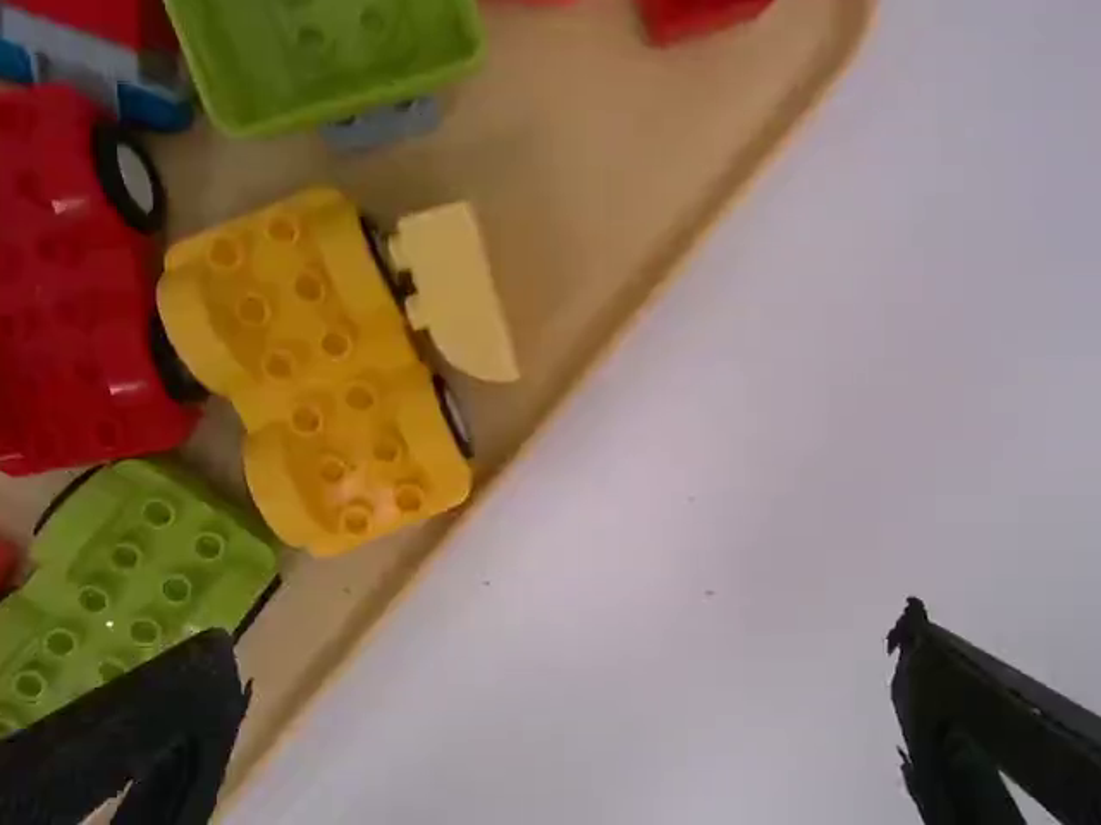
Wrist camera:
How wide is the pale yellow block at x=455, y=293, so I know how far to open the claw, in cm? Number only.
2.4
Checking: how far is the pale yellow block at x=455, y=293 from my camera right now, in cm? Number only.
17.6
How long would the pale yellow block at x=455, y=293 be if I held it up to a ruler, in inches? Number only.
1.8
